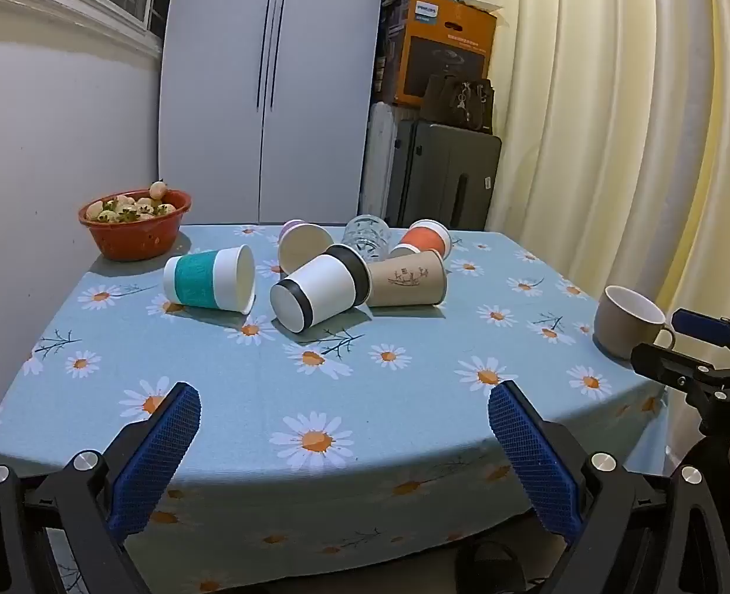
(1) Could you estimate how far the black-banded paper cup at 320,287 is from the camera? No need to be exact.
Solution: Around 36 cm
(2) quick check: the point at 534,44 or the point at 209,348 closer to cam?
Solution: The point at 209,348
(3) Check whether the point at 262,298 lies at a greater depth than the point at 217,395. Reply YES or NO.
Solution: YES
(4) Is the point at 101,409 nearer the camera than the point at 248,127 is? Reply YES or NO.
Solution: YES
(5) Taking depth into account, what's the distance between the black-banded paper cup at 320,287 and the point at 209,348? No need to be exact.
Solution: Around 13 cm
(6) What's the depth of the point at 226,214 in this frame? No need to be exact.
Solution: Around 168 cm
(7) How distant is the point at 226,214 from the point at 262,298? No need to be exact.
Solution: Around 144 cm
